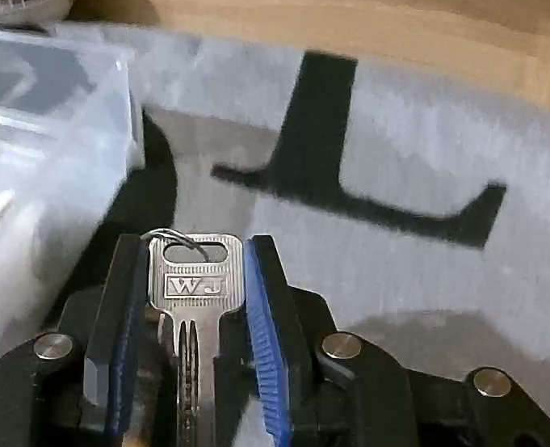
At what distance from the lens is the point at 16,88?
0.254 metres

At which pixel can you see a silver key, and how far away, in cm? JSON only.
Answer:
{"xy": [196, 323], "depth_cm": 12.0}

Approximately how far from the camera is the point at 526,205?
0.279m

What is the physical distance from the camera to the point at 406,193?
0.285m

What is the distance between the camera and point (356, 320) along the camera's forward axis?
0.230 meters

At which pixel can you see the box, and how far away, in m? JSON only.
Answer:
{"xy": [10, 129], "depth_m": 0.275}

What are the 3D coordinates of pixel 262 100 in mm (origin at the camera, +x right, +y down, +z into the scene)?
(-7, -81, 325)

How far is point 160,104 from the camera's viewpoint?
31.5 cm

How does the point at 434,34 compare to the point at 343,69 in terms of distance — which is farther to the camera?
the point at 434,34

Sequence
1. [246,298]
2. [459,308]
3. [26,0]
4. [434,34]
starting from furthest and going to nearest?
[434,34]
[26,0]
[459,308]
[246,298]

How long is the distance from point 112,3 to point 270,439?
15.36 inches

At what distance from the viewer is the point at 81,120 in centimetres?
20.0

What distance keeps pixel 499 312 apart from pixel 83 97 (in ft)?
0.819

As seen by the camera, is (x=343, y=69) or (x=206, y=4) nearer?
(x=343, y=69)

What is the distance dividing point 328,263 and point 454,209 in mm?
88

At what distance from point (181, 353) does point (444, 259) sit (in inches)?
7.09

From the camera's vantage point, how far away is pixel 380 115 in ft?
1.059

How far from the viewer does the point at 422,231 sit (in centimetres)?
26.8

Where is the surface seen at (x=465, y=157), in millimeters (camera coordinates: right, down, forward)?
(123, -38, 301)
